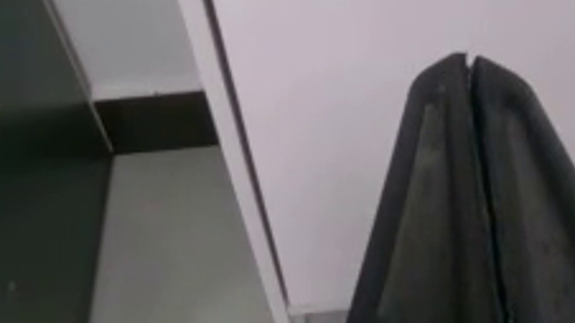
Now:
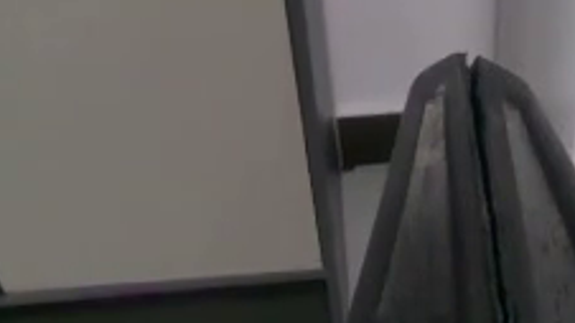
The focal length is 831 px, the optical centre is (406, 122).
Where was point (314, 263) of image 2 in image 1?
out of view
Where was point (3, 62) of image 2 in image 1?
out of view
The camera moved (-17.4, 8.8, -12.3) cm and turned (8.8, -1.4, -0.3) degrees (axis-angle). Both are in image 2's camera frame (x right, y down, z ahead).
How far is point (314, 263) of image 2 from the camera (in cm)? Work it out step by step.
Match in image 1: out of view, so can't triangulate
Depth by eye ≈ 55.8 cm
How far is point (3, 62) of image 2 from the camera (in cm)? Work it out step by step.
Match in image 1: out of view, so can't triangulate
Depth by eye ≈ 44.1 cm
